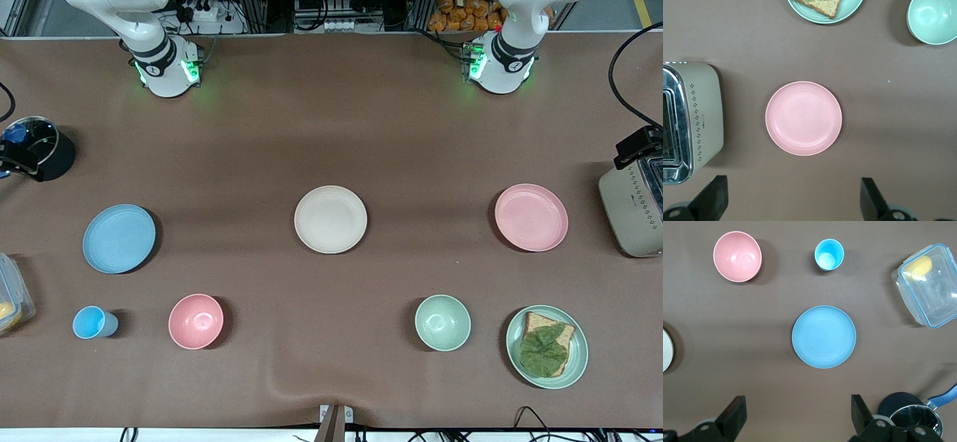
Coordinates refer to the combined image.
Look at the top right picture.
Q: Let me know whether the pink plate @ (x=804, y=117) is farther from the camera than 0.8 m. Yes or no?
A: No
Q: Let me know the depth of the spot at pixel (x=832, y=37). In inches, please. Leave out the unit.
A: 22.1
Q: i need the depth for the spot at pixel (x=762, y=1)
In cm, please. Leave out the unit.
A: 55.2
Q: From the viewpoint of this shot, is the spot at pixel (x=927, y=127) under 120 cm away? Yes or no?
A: Yes
